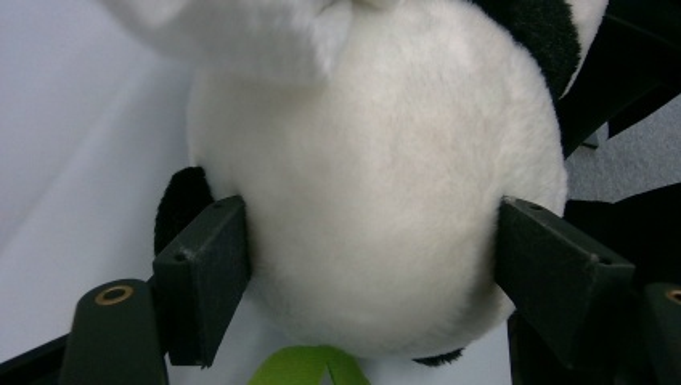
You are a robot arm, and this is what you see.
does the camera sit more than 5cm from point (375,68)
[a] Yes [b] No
a
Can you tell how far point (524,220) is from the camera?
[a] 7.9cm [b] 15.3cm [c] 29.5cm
a
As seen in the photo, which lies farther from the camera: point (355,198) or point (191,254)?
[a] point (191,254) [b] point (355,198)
b
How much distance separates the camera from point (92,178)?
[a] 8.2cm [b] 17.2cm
b
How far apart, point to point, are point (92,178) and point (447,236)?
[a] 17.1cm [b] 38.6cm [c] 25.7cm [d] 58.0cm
a
